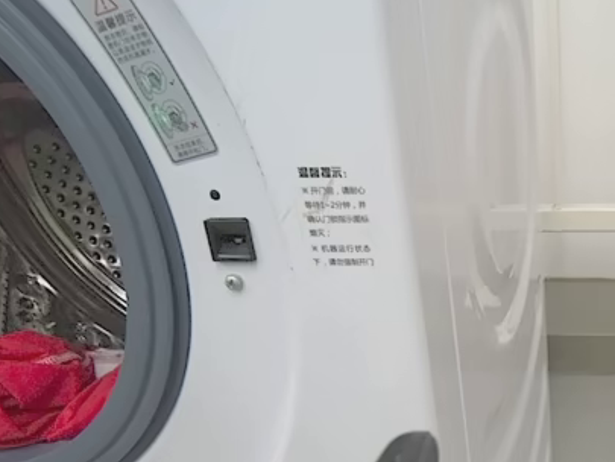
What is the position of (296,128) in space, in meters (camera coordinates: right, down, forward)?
(-0.003, -0.042, 0.337)

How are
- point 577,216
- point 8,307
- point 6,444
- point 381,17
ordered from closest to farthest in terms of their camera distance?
point 381,17 < point 6,444 < point 8,307 < point 577,216

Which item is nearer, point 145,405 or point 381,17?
point 381,17

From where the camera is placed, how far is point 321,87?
32.7 cm

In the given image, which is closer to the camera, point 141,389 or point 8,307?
point 141,389

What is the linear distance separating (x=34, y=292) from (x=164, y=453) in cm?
41.4

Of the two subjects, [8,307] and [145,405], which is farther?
[8,307]

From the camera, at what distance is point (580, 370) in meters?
1.039

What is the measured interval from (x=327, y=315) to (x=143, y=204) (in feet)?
0.340

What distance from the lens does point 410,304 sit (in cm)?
34.3

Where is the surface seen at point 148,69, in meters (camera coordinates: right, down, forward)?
(-0.065, -0.069, 0.375)

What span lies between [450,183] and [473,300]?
8.3cm

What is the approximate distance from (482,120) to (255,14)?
0.174m

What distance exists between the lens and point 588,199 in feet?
3.576

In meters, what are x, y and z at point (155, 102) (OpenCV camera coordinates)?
(-0.063, -0.056, 0.380)

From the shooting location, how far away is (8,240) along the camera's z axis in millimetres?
834

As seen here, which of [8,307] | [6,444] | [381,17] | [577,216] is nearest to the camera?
[381,17]

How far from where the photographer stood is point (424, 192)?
1.140 feet

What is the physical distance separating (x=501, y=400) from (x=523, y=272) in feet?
0.409

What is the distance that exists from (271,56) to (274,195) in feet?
0.190

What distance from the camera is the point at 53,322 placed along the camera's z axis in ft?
2.690

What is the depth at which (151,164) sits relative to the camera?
395 millimetres

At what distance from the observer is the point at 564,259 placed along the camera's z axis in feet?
3.765
